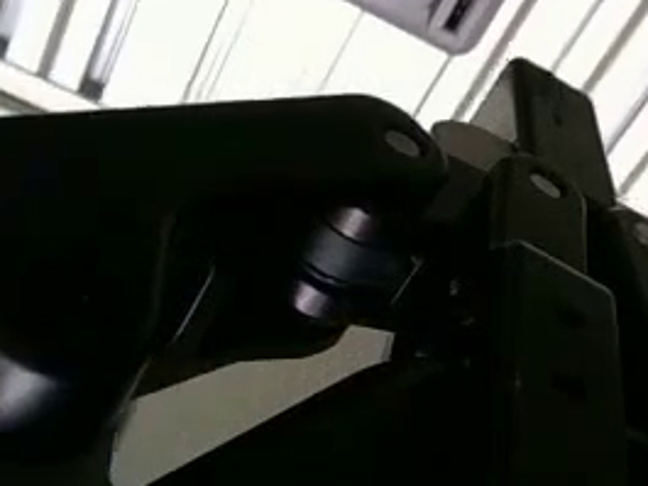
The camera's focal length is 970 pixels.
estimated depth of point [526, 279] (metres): 0.090
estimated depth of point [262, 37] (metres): 0.383
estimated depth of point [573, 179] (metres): 0.129
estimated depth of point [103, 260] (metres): 0.082
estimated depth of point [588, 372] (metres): 0.083
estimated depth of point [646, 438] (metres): 0.092
